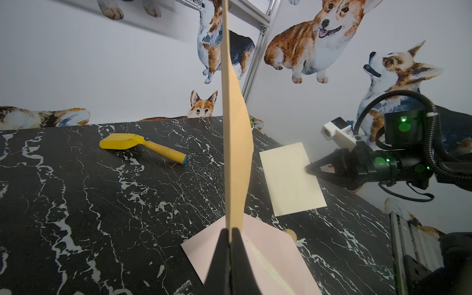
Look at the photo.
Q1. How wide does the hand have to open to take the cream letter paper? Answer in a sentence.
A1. I'd say 9.3 centimetres.

